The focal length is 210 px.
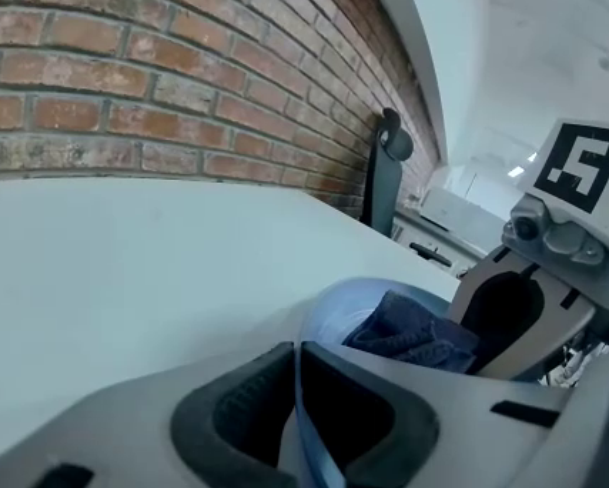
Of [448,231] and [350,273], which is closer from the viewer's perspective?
[350,273]

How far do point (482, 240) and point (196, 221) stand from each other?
1623 mm

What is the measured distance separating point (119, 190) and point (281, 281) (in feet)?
0.922

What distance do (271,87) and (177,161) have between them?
0.876ft

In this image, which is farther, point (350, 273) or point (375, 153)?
point (375, 153)

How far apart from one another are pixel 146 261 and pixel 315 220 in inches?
13.54

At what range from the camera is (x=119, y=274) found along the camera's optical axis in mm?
144

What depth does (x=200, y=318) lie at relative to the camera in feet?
0.485

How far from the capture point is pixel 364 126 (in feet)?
2.561

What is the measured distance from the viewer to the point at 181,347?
0.121 m

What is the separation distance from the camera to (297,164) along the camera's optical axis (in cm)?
61.7

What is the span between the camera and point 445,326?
0.128m

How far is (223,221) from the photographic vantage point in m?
0.300

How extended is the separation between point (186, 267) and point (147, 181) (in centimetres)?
24.3

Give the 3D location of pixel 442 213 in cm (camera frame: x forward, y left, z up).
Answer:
(137.2, -97.5, 21.2)

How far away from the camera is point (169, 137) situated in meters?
0.322

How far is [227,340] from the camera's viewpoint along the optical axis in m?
0.142

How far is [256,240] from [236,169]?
10.31 inches

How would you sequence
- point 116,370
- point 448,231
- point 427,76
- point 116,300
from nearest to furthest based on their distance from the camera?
point 116,370 → point 116,300 → point 427,76 → point 448,231

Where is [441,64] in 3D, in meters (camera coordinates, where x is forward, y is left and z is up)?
(0.715, -0.633, 0.810)

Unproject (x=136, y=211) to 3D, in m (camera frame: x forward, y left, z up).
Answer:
(0.231, 0.216, 0.041)

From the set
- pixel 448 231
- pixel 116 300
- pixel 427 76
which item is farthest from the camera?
pixel 448 231

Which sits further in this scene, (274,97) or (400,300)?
(274,97)
